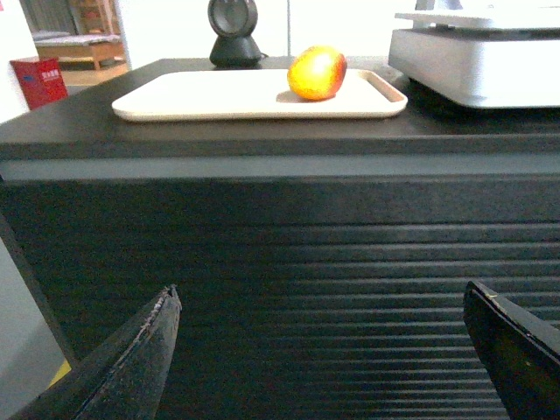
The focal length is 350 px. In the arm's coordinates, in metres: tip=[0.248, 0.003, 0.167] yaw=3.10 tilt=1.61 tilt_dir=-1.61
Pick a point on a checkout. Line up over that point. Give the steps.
Checkout: at (280, 254)
Spot straight below the gripper: (314, 369)
Offset right in the picture ≈ -0.016 m
Offset up in the picture ≈ 0.218 m
Picture right, in the arm's axes = (cos(yaw), sin(yaw)) = (cos(3.10), sin(3.10)) = (-0.999, 0.042)
Picture up, in the arm's axes = (-sin(yaw), cos(yaw)) = (-0.042, -0.999)
Move = offset right × picture right + offset up × picture up = -0.016 × (-0.999, 0.042) + 0.218 × (-0.042, -0.999) = (0.007, -0.218) m
Target = tip + move = (0.248, 0.003) + (0.007, -0.218) = (0.255, -0.215) m
Distance to move = √(0.007² + (-0.218)²) = 0.218 m
Lined up already (within 0.02 m)? 0.218 ≥ 0.02, so no
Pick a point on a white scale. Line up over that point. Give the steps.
White scale: at (478, 62)
Spot straight below the gripper: (314, 369)
Offset right in the picture ≈ 0.155 m
Offset up in the picture ≈ 0.250 m
Picture right, in the arm's axes = (cos(yaw), sin(yaw)) = (cos(3.10), sin(3.10)) = (-0.999, 0.042)
Picture up, in the arm's axes = (-sin(yaw), cos(yaw)) = (-0.042, -0.999)
Move = offset right × picture right + offset up × picture up = 0.155 × (-0.999, 0.042) + 0.250 × (-0.042, -0.999) = (-0.165, -0.243) m
Target = tip + move = (0.248, 0.003) + (-0.165, -0.243) = (0.083, -0.240) m
Distance to move = √((-0.165)² + (-0.243)²) = 0.294 m
Lined up already (within 0.02 m)? 0.294 ≥ 0.02, so no
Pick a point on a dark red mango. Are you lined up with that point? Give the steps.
Dark red mango: at (317, 73)
Spot straight below the gripper: (314, 369)
Offset right in the picture ≈ 0.024 m
Offset up in the picture ≈ 0.333 m
Picture right, in the arm's axes = (cos(yaw), sin(yaw)) = (cos(3.10), sin(3.10)) = (-0.999, 0.042)
Picture up, in the arm's axes = (-sin(yaw), cos(yaw)) = (-0.042, -0.999)
Move = offset right × picture right + offset up × picture up = 0.024 × (-0.999, 0.042) + 0.333 × (-0.042, -0.999) = (-0.038, -0.332) m
Target = tip + move = (0.248, 0.003) + (-0.038, -0.332) = (0.210, -0.329) m
Distance to move = √((-0.038)² + (-0.332)²) = 0.334 m
Lined up (within 0.02 m)? 0.334 ≥ 0.02, so no
